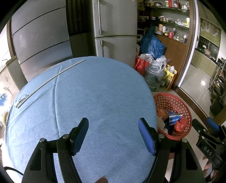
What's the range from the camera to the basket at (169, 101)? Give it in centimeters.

Estimated at 39.3 centimeters.

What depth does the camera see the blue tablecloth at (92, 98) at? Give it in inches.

It's 11.9 inches away.

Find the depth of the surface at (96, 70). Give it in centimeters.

44.2 centimeters or so.

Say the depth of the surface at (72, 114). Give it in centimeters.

Maybe 25.7 centimeters.

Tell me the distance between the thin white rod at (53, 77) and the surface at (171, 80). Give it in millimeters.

Approximately 1369 millimeters.

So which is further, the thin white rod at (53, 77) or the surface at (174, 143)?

The thin white rod at (53, 77) is the more distant one.

